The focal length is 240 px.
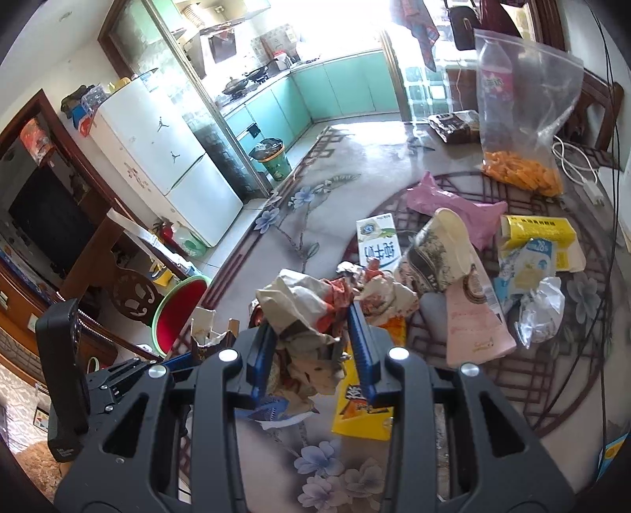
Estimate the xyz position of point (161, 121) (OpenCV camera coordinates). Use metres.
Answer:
(-1.058, -0.869, 1.267)

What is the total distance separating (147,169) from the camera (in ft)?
4.23

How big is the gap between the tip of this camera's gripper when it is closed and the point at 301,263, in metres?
0.26

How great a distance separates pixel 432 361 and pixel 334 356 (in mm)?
180

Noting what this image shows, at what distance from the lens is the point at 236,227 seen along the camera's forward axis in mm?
1932

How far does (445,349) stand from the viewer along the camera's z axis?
22.3cm

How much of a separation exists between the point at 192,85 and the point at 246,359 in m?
1.86

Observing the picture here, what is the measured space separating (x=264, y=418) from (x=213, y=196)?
1820mm

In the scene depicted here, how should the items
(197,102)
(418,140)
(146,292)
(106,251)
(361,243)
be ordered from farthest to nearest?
(197,102) > (146,292) > (106,251) > (418,140) > (361,243)

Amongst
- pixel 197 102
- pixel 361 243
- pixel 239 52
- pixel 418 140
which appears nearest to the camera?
pixel 361 243

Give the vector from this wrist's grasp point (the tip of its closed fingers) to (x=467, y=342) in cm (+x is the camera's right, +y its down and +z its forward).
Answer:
(15.0, 5.7, 6.2)

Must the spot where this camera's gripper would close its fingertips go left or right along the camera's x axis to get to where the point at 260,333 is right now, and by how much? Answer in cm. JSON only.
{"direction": "left", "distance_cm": 2.3}

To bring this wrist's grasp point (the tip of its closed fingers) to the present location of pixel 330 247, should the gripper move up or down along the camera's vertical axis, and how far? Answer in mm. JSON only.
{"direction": "up", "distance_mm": 36}

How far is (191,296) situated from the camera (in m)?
0.64

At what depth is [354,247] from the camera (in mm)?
363

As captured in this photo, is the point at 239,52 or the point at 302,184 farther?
the point at 239,52

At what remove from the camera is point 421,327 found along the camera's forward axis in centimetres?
25.0

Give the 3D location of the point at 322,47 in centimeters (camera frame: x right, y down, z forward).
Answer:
(10.1, -242.0, 221.1)

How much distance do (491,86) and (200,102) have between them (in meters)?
1.77

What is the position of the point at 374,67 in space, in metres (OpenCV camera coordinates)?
(0.603, -1.806, 1.897)

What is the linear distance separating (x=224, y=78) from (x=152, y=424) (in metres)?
2.95

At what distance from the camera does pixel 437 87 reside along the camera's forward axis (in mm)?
786

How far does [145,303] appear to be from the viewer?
0.69 m

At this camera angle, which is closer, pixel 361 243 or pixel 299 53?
pixel 361 243

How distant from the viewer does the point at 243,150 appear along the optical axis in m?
1.72

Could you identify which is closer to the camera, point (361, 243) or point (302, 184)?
point (361, 243)

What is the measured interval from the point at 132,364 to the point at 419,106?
1.26m
